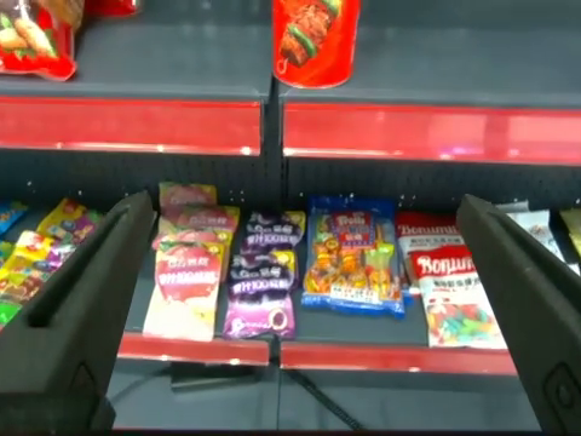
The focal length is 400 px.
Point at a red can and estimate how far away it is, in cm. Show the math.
Position in the image: (315, 23)
Edges: (274, 44), (354, 44)
Apparent size = 354 - 274 = 80 px
Actual size ~ 5.7 cm
Distance from the camera = focal length * actual size / apparent size = 400 * 5.7 / 80 = 28.5 cm
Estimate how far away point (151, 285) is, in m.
0.652
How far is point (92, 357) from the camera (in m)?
0.085
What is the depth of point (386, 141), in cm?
29.1
